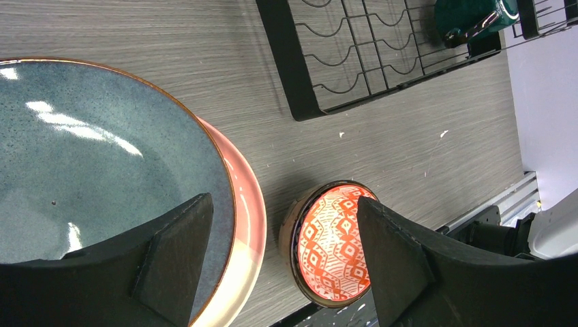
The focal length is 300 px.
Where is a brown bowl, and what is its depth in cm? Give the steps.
Position in the image: (320, 241)
Endpoints: (321, 304), (330, 182)
Span in the image = √((330 - 321)² + (304 - 182)²) = 122 px
Actual span ≈ 11.8 cm
Distance from the camera = focal length · actual span / span in the image = 300 · 11.8 / 122 = 29.0 cm
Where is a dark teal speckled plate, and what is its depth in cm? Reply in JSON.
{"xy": [111, 156], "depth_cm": 20.8}
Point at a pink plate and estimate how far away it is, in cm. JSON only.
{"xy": [221, 310], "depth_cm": 24.3}
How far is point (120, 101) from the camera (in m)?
0.20
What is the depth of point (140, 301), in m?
0.08
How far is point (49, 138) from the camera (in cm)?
19.1
